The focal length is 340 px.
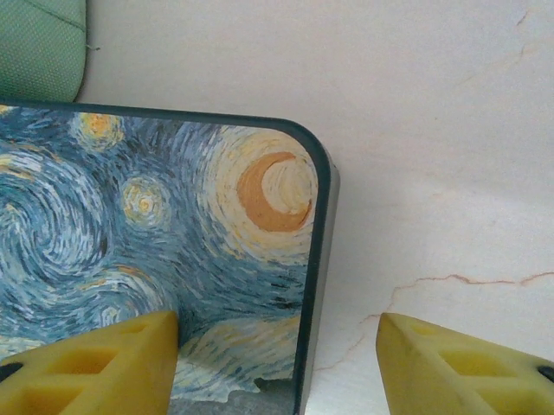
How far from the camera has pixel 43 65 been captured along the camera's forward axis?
141mm

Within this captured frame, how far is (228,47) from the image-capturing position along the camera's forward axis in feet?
0.53

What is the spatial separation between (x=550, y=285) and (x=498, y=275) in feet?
0.06

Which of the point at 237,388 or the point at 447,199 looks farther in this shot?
the point at 447,199

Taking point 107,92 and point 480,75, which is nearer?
point 480,75

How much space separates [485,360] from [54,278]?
0.11 m

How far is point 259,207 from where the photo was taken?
0.08 m

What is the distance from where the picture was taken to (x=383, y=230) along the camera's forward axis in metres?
0.15

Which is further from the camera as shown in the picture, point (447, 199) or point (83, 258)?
point (447, 199)

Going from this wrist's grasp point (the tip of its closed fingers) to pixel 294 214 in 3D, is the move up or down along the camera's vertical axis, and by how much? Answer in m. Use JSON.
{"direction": "up", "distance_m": 0.032}

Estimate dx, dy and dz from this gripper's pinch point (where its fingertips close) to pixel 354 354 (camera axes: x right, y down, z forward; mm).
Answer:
(35, 34, 61)

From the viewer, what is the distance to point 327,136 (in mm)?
153

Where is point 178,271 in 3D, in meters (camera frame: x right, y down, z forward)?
(-0.026, 0.017, 0.091)

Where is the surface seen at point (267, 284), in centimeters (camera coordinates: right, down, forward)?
(-0.2, 1.9, 8.4)

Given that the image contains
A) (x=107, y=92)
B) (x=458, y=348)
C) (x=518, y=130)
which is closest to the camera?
(x=458, y=348)

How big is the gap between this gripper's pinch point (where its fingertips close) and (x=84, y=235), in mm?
62

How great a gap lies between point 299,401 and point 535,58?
0.15 meters

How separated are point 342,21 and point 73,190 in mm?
128

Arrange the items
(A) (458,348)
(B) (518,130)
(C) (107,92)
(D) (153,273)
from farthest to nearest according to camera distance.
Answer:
(C) (107,92) > (B) (518,130) > (D) (153,273) > (A) (458,348)

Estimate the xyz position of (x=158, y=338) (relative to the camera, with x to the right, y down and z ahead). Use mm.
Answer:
(-27, 31, 79)

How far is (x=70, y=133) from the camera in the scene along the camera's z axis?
9.5 cm

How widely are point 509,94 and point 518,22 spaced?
0.090 ft

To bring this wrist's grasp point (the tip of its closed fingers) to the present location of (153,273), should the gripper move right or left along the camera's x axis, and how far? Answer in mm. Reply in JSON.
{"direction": "left", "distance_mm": 35}

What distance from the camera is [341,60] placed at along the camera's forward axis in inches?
5.88

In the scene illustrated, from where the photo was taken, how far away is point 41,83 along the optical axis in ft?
0.47

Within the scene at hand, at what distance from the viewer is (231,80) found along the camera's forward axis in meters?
0.16

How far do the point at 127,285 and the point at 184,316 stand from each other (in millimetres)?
19
